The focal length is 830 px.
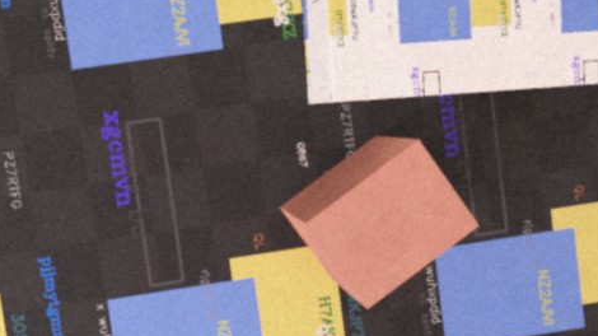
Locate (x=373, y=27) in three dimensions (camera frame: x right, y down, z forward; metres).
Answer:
(0.037, -0.071, 0.427)

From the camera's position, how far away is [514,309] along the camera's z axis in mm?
519

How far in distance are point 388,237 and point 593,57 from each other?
0.144 metres

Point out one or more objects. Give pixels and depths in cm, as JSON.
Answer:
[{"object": "box", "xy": [452, 17], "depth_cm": 43.5}, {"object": "block", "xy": [379, 217], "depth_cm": 42.1}]

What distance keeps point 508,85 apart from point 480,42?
2.7 centimetres

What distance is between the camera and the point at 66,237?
464 mm

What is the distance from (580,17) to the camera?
448mm

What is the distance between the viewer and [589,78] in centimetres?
45.1

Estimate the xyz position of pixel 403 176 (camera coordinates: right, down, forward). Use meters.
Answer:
(0.052, 0.004, 0.422)

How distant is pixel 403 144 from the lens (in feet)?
1.419

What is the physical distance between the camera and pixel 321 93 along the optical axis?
451mm

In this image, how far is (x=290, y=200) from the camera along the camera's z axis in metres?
0.485

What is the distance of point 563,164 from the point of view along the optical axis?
51.9 centimetres
